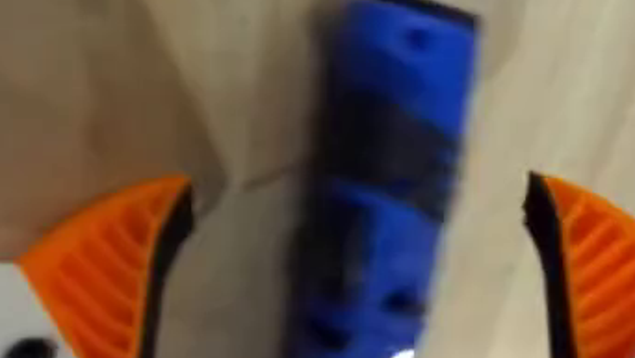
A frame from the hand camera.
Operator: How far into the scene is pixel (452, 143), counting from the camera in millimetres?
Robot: 192
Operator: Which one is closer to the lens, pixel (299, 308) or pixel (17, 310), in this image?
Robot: pixel (17, 310)
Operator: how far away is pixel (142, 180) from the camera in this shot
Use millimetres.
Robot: 191
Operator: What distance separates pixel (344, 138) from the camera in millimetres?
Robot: 191
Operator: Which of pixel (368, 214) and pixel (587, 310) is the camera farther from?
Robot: pixel (368, 214)
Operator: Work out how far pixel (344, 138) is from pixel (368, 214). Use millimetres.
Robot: 22
